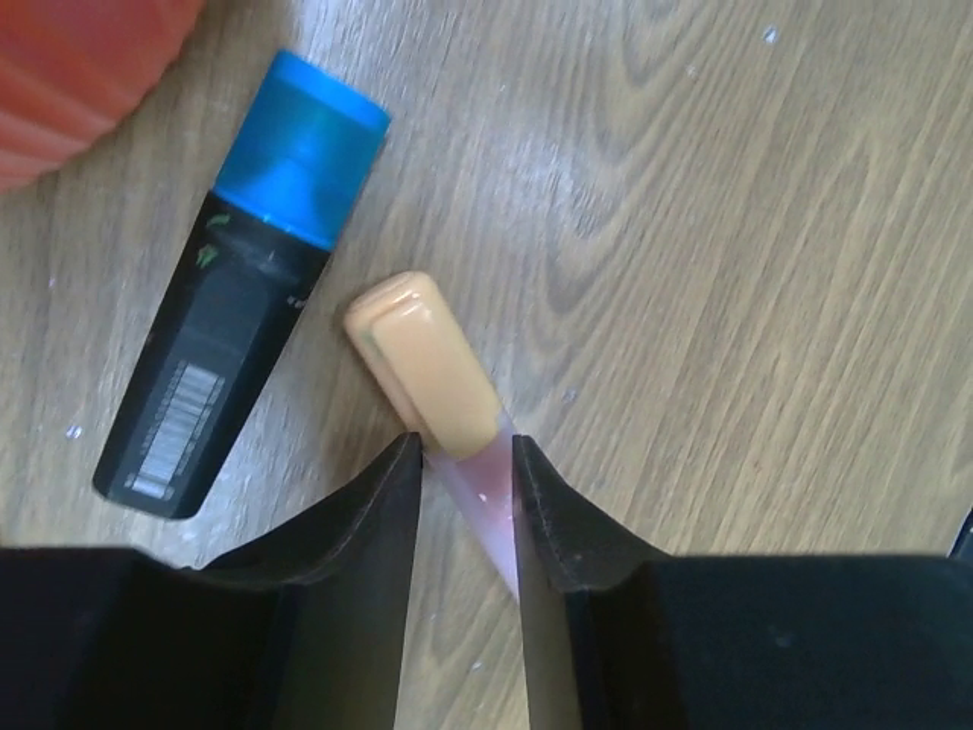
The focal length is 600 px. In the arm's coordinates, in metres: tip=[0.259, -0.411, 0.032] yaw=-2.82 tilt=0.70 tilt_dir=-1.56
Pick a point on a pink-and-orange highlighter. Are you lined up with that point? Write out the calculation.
Pink-and-orange highlighter: pixel (403, 330)
Going straight down, the gripper lands at: (463, 445)
Error right in the picture ≈ -0.014 m
Error up in the picture ≈ 0.030 m
Picture right, in the arm's axes = (cos(yaw), sin(yaw)) = (cos(-2.82), sin(-2.82)) = (-0.949, -0.316)
Picture up, in the arm's axes = (-sin(yaw), cos(yaw)) = (0.316, -0.949)
Move = error right * picture right + error up * picture up = -0.014 * (-0.949, -0.316) + 0.030 * (0.316, -0.949) = (0.023, -0.024) m
Goal = tip + move = (0.259, -0.411) + (0.023, -0.024) = (0.282, -0.435) m
Length of the move = sqrt(0.023^2 + (-0.024)^2) = 0.033 m
Lined up (within 0.02 m)? 0.033 >= 0.02, so no
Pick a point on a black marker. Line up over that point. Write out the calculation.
Black marker: pixel (278, 204)
Going straight down, the gripper lands at: (463, 445)
Error right in the picture ≈ -0.040 m
Error up in the picture ≈ 0.058 m
Picture right, in the arm's axes = (cos(yaw), sin(yaw)) = (cos(-2.82), sin(-2.82)) = (-0.949, -0.316)
Picture up, in the arm's axes = (-sin(yaw), cos(yaw)) = (0.316, -0.949)
Move = error right * picture right + error up * picture up = -0.040 * (-0.949, -0.316) + 0.058 * (0.316, -0.949) = (0.056, -0.042) m
Goal = tip + move = (0.259, -0.411) + (0.056, -0.042) = (0.315, -0.453) m
Length of the move = sqrt(0.056^2 + (-0.042)^2) = 0.070 m
Lined up before moving (within 0.02 m)? 0.070 >= 0.02, so no
